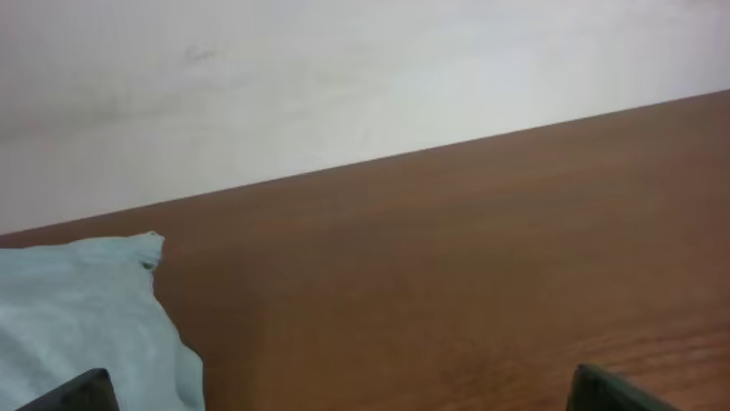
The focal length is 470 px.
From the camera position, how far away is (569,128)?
660 mm

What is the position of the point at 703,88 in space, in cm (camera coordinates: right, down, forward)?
(49.5, -17.1, 70.6)

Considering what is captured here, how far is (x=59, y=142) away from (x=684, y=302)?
64.9 cm

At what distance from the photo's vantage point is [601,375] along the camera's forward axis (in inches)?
3.40

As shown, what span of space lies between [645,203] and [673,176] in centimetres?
7.2

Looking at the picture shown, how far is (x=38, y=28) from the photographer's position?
1.619ft

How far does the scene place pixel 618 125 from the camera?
2.130 ft

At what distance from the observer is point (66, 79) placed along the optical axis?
1.704 ft

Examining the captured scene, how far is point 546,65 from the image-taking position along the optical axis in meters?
0.639

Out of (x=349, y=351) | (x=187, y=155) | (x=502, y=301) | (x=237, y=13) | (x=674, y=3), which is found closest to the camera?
(x=349, y=351)

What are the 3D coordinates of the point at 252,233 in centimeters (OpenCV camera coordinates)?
(-12.3, 3.1, 50.3)

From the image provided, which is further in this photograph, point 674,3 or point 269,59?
point 674,3

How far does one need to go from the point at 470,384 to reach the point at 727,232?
283 millimetres

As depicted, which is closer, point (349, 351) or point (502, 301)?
point (349, 351)

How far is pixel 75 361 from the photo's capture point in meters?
0.217

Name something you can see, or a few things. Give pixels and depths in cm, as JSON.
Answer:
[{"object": "white wall", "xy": [318, 53], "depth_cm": 56.8}]

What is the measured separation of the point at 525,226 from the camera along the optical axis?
0.454m

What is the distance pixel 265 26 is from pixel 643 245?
0.449 meters
